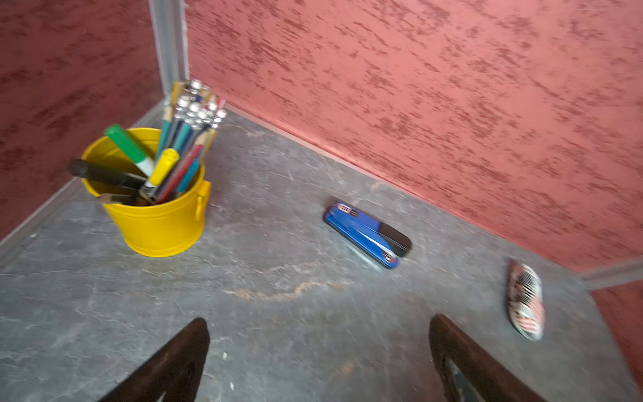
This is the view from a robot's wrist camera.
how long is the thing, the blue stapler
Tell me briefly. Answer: Looks like 142 millimetres.
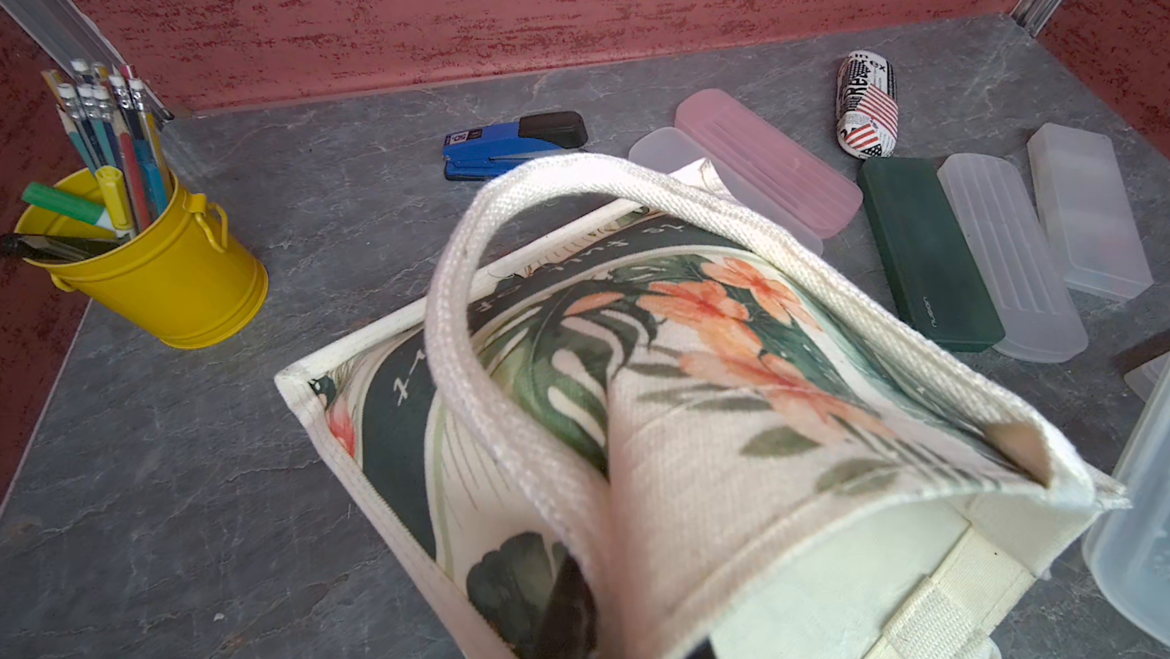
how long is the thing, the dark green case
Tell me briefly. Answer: Looks like 201 millimetres.
